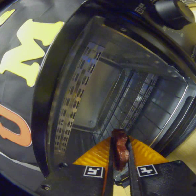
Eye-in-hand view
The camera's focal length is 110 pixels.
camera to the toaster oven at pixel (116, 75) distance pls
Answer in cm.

From where the picture was taken, the toaster oven at pixel (116, 75) is about 27.6 cm away.

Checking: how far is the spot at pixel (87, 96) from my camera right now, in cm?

In camera coordinates, the spot at pixel (87, 96) has a depth of 29.1 cm.

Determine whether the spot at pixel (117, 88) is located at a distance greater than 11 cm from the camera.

yes

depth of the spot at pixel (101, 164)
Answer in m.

The distance from the camera to the spot at pixel (101, 164) is 0.077 m.

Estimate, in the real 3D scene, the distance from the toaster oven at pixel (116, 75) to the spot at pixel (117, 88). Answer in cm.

The real-world distance between the toaster oven at pixel (116, 75) and the spot at pixel (117, 88) is approximately 4.7 cm.

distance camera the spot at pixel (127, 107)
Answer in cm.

The spot at pixel (127, 107) is at a depth of 20.1 cm.

